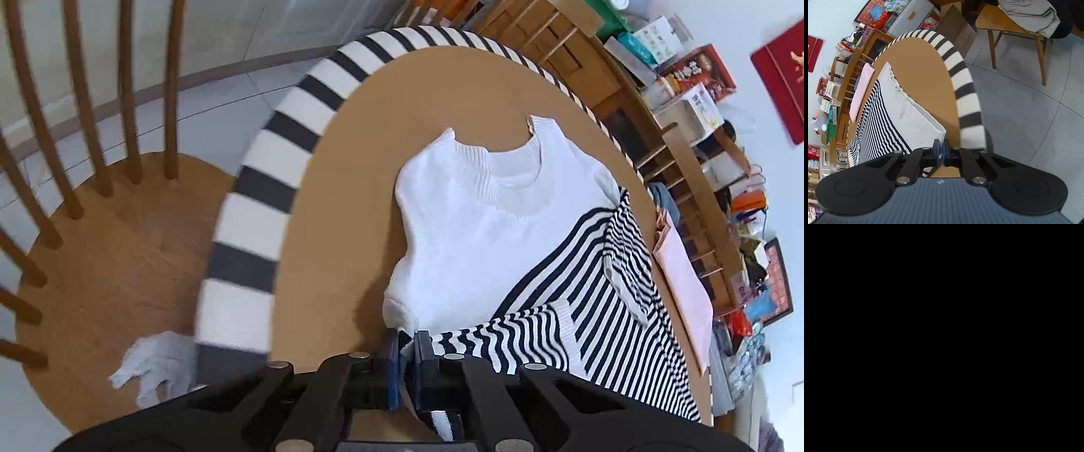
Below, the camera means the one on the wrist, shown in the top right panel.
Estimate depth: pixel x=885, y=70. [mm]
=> 395
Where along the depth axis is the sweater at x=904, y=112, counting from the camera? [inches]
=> 10.1
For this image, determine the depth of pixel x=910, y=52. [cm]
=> 31.5
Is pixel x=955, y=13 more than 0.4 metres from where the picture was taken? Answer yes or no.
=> Yes
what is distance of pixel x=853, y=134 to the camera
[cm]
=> 55.0
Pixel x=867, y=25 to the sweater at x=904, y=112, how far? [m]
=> 0.988
